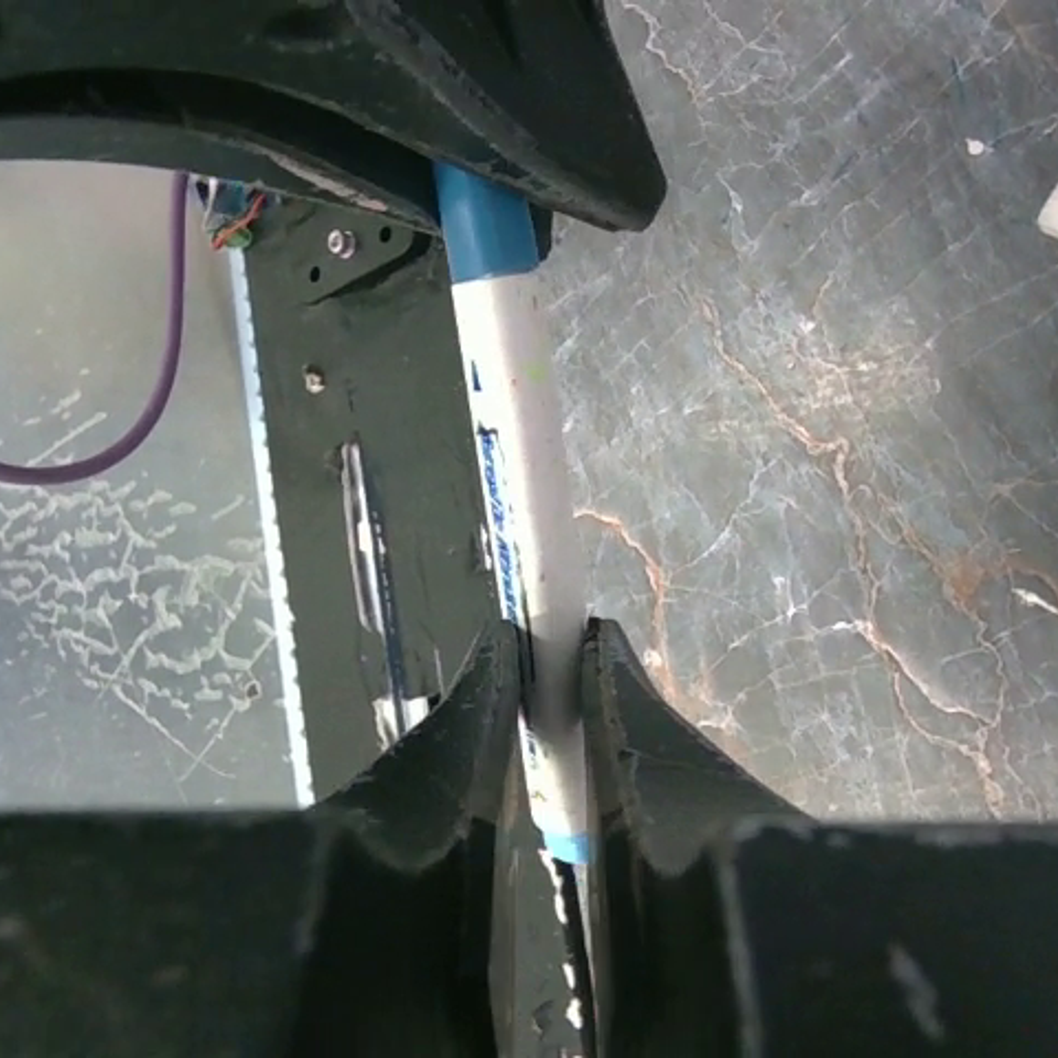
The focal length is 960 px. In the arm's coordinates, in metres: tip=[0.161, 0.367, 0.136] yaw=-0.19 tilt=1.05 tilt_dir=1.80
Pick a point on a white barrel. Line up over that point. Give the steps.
White barrel: pixel (510, 508)
Where the gripper would land: (837, 607)
Gap right in the image ≈ 0.001 m
Gap up in the image ≈ 0.021 m
Image right, in the arm's axes = (cos(yaw), sin(yaw)) = (cos(-0.19), sin(-0.19)) = (0.982, -0.189)
Image up, in the arm's axes = (-sin(yaw), cos(yaw)) = (0.189, 0.982)
Move = gap right * image right + gap up * image up = 0.001 * (0.982, -0.189) + 0.021 * (0.189, 0.982) = (0.005, 0.020) m
Goal = tip + move = (0.161, 0.367) + (0.005, 0.020) = (0.166, 0.387) m
Distance to move = sqrt(0.005^2 + 0.020^2) = 0.021 m
Lined up already (within 0.02 m)? 0.021 >= 0.02, so no
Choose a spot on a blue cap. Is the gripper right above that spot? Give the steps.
Blue cap: pixel (477, 223)
Where the gripper would land: (837, 607)
Gap right in the image ≈ 0.004 m
Gap up in the image ≈ 0.059 m
Image right, in the arm's axes = (cos(yaw), sin(yaw)) = (cos(-0.19), sin(-0.19)) = (0.982, -0.189)
Image up, in the arm's axes = (-sin(yaw), cos(yaw)) = (0.189, 0.982)
Move = gap right * image right + gap up * image up = 0.004 * (0.982, -0.189) + 0.059 * (0.189, 0.982) = (0.015, 0.057) m
Goal = tip + move = (0.161, 0.367) + (0.015, 0.057) = (0.176, 0.424) m
Distance to move = sqrt(0.015^2 + 0.057^2) = 0.059 m
Lined up (within 0.02 m)? 0.059 >= 0.02, so no
